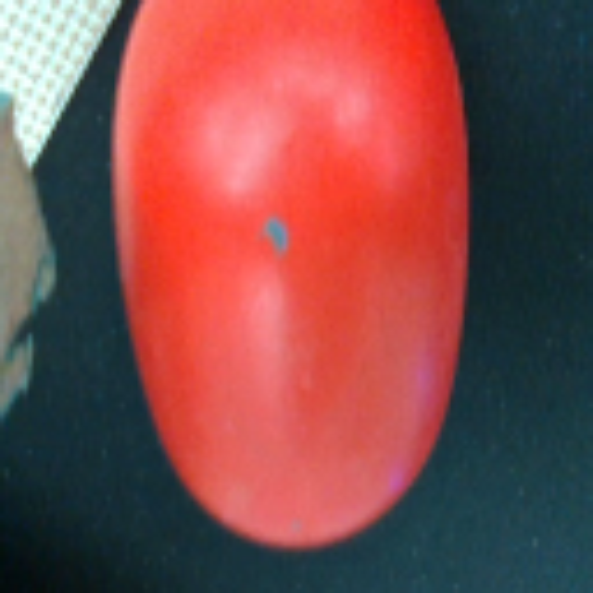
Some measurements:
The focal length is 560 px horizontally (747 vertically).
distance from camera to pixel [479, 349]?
0.100 m
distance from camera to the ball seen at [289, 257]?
0.053 m
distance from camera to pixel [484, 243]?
0.092 m
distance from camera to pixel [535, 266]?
0.095 m
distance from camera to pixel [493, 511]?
0.117 m
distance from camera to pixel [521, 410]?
0.107 m
